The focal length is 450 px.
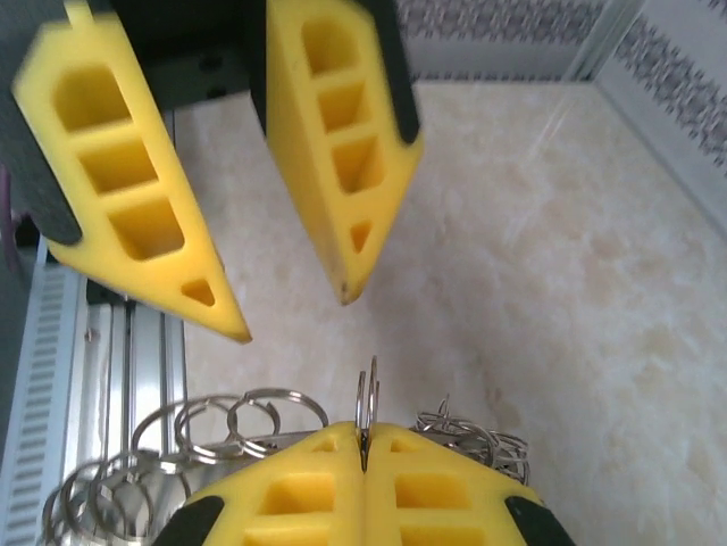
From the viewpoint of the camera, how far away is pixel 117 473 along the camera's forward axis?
0.325 m

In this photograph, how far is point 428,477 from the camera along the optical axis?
0.231 feet

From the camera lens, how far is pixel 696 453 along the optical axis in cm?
42.8

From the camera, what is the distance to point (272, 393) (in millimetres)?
380

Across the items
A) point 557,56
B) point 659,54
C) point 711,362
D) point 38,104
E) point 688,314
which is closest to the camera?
point 38,104

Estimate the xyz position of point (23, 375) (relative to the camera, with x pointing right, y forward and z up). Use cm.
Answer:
(-27.9, 36.2, -8.0)

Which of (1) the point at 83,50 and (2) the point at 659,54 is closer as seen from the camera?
(1) the point at 83,50

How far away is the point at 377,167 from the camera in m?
0.098

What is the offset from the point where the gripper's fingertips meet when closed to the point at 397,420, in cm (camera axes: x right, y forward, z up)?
(2.9, 30.4, -9.1)

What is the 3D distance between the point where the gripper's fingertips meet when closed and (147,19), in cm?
10.7

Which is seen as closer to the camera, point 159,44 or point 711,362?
point 159,44

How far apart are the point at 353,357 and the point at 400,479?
0.357m

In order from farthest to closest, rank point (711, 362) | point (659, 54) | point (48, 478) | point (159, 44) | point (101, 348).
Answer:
point (659, 54) → point (711, 362) → point (101, 348) → point (48, 478) → point (159, 44)

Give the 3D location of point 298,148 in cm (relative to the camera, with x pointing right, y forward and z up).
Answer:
(-1.5, 10.0, 2.9)

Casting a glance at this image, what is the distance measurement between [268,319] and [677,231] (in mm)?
562

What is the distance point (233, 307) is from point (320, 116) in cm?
4.2

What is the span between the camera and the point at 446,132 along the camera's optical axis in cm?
64.0

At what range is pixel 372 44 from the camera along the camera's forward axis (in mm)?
90

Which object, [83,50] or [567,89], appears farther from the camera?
[567,89]

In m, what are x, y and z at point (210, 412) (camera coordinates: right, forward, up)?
(-0.128, 0.372, -0.112)

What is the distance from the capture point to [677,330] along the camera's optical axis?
0.510 m

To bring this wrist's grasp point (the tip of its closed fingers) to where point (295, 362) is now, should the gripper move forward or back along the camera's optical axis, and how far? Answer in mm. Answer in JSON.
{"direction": "forward", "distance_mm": 317}

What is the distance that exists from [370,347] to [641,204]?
1.526 feet

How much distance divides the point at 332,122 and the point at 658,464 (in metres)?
0.475

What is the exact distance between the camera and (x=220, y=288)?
8.8cm

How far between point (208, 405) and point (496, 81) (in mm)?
673

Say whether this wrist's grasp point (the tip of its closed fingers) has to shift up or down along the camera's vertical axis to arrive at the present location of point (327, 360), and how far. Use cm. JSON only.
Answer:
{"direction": "down", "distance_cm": 4.1}
